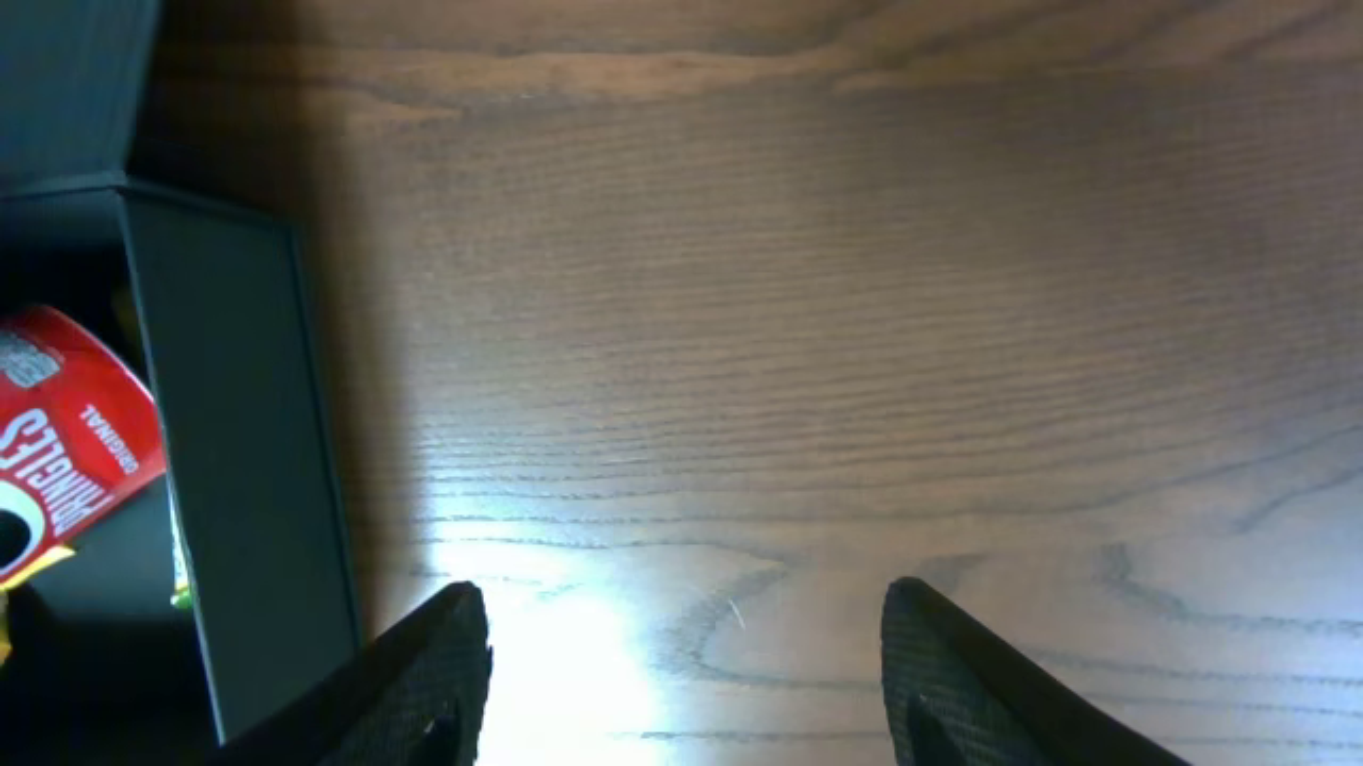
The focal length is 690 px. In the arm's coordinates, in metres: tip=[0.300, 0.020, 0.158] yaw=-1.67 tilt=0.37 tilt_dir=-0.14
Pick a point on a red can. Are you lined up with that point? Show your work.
Red can: at (81, 456)
Going straight down, the gripper lands at: (669, 445)
Error right in the image ≈ -0.177 m
Error up in the image ≈ 0.003 m
Image right, in the arm's axes = (cos(yaw), sin(yaw)) = (cos(-1.67), sin(-1.67)) = (-0.099, -0.995)
Image up, in the arm's axes = (-sin(yaw), cos(yaw)) = (0.995, -0.099)
Move = error right × image right + error up × image up = -0.177 × (-0.099, -0.995) + 0.003 × (0.995, -0.099) = (0.021, 0.176) m
New position = tip + move = (0.300, 0.020) + (0.021, 0.176) = (0.321, 0.196) m
Distance to move = √(0.021² + 0.176²) = 0.177 m
Lined up (within 0.02 m)? 0.177 ≥ 0.02, so no
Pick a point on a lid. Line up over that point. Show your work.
Lid: at (77, 43)
Going straight down, the gripper lands at: (669, 445)
Error right in the image ≈ -0.167 m
Error up in the image ≈ 0.121 m
Image right, in the arm's axes = (cos(yaw), sin(yaw)) = (cos(-1.67), sin(-1.67)) = (-0.099, -0.995)
Image up, in the arm's axes = (-sin(yaw), cos(yaw)) = (0.995, -0.099)
Move = error right × image right + error up × image up = -0.167 × (-0.099, -0.995) + 0.121 × (0.995, -0.099) = (0.137, 0.154) m
New position = tip + move = (0.300, 0.020) + (0.137, 0.154) = (0.437, 0.174) m
Distance to move = √(0.137² + 0.154²) = 0.206 m
Lined up before moving (within 0.02 m)? 0.206 ≥ 0.02, so no
